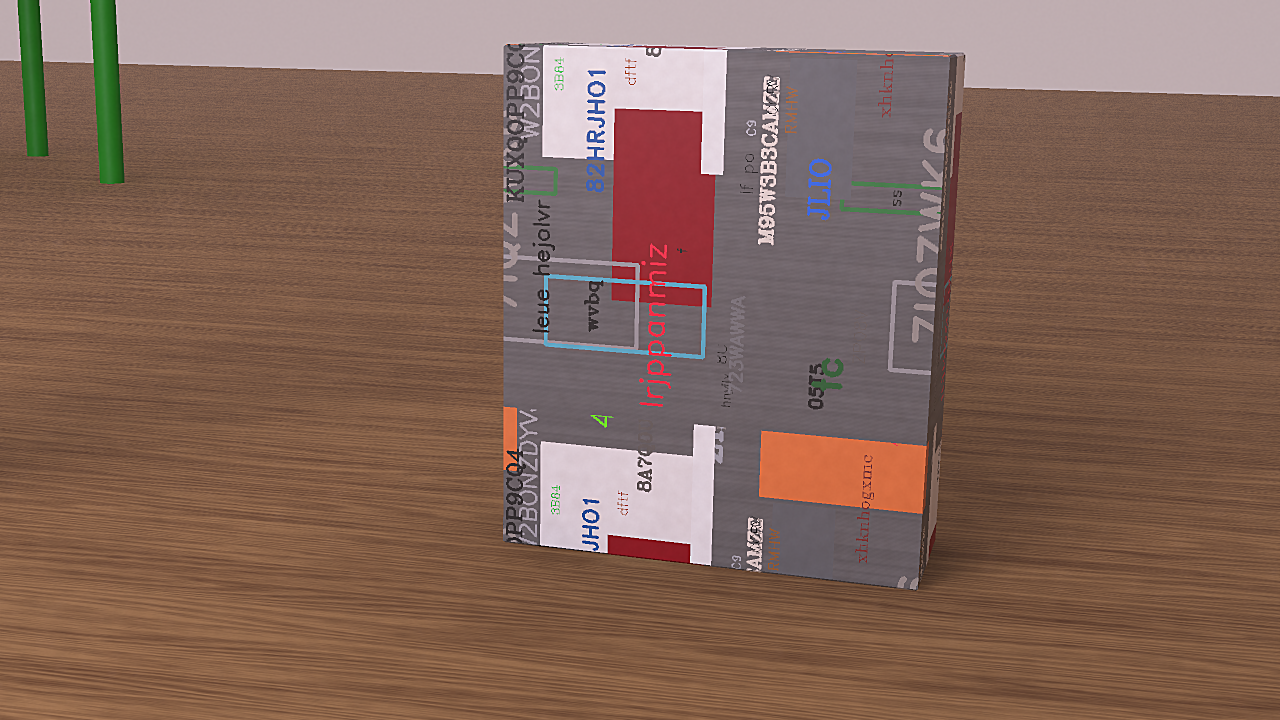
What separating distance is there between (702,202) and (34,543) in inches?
11.50

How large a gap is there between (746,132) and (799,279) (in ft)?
0.18

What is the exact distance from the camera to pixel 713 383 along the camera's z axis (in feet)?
1.93

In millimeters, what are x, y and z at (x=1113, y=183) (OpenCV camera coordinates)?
(629, -234, 2089)

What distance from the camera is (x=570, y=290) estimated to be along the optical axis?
23.46 inches

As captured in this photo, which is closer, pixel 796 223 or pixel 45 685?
pixel 45 685

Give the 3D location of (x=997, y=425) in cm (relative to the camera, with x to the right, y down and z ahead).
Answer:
(18.7, 3.4, 82.3)

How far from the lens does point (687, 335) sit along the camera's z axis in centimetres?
58.6

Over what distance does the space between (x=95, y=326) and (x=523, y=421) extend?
0.52 metres

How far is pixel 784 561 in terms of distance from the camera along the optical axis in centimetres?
59.3

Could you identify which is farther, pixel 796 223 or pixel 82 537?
pixel 82 537

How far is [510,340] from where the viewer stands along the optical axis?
1.992 ft

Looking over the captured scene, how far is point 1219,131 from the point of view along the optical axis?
317.0cm

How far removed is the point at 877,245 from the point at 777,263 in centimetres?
3.7

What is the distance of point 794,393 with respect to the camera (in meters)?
0.58

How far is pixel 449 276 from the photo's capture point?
1.25 m

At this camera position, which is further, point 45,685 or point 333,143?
point 333,143
